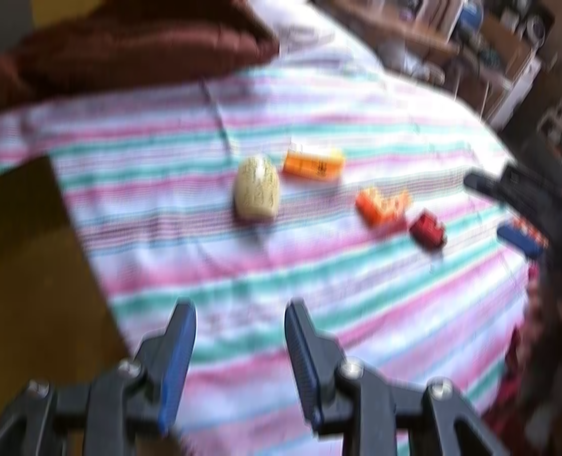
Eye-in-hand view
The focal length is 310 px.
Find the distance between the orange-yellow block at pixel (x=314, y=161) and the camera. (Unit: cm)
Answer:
about 32.6 cm
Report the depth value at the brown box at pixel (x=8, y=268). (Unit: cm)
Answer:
about 18.8 cm
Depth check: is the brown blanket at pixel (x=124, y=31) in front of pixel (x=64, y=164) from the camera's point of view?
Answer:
no
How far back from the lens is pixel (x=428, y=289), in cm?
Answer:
about 29.6 cm
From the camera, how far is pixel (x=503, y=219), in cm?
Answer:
about 41.0 cm
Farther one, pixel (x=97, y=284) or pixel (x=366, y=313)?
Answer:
pixel (x=366, y=313)
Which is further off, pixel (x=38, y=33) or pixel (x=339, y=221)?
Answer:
pixel (x=38, y=33)
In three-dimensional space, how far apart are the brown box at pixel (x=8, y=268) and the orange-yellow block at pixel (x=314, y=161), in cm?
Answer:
about 31.8 cm
